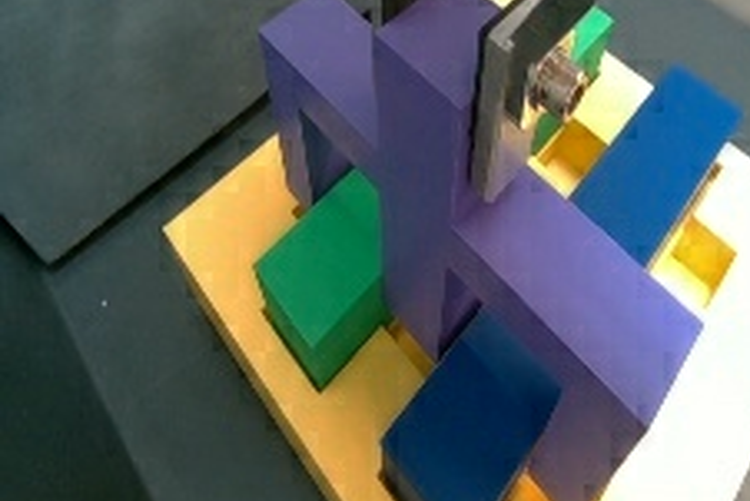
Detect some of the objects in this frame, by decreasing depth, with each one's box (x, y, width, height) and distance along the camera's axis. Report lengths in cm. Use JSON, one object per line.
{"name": "green block", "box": [531, 7, 83, 146], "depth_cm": 26.5}
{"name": "blue block", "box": [571, 66, 169, 199], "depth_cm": 22.4}
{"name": "green block", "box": [256, 173, 132, 215], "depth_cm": 19.4}

